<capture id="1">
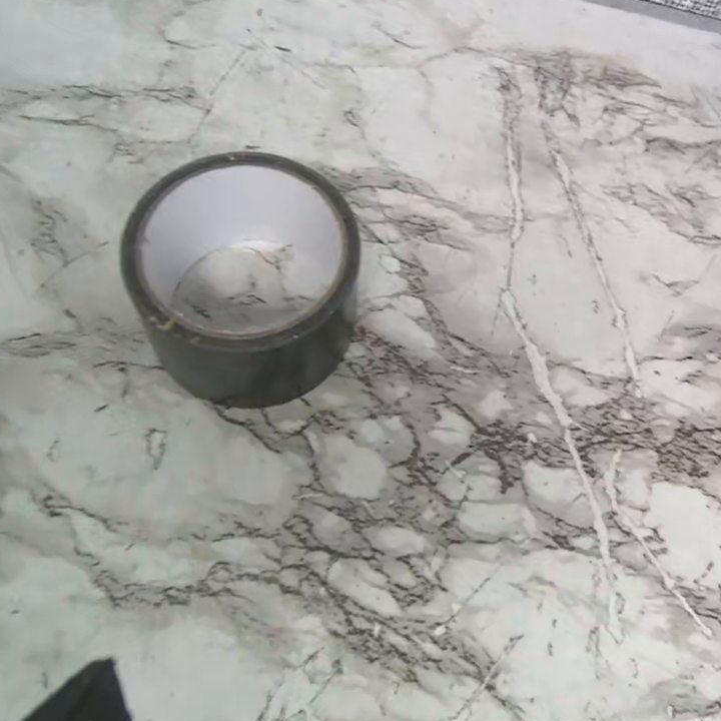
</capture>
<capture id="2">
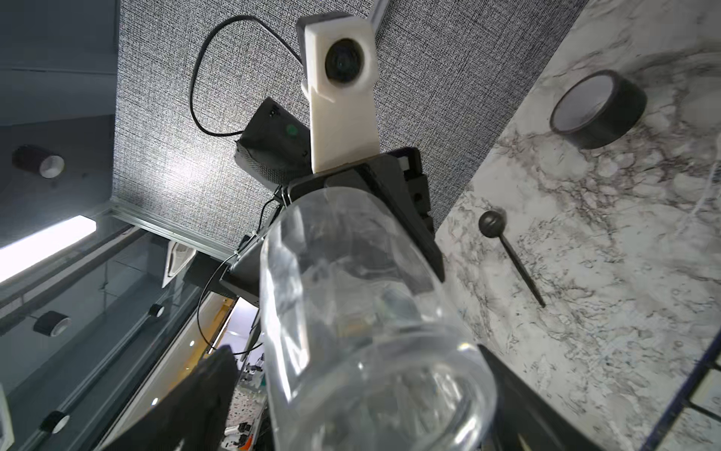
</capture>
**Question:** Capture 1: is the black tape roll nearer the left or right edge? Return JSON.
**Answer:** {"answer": "left"}

